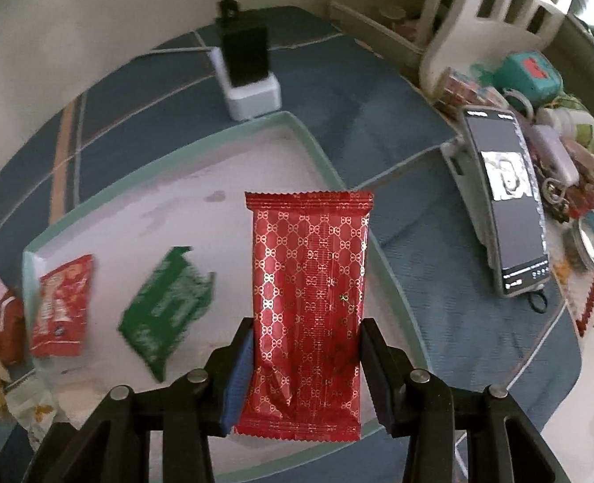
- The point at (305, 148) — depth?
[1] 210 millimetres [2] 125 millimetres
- 1
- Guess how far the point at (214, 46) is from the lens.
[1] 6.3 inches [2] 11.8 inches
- 2
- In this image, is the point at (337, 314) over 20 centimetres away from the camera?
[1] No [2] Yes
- 1
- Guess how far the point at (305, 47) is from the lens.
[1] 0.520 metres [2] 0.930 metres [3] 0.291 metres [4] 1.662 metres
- 3
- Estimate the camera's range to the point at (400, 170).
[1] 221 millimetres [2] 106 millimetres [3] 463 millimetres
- 1
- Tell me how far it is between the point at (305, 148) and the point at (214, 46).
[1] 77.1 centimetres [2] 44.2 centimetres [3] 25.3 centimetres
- 3
